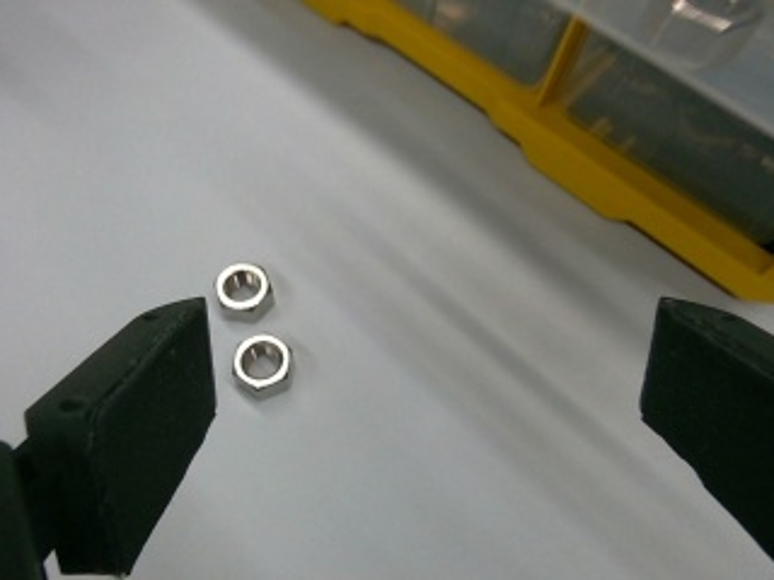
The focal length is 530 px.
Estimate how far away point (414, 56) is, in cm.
28.0
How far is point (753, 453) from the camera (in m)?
0.073
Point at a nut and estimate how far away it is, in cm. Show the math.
Location: (245, 293)
Endpoints: (244, 264), (244, 320)
Apparent size = 320 − 264 = 56 px
True size ≈ 2.3 cm
Depth = focal length × true size ÷ apparent size = 530 × 2.3 ÷ 56 = 21.8 cm
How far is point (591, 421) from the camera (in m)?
0.202
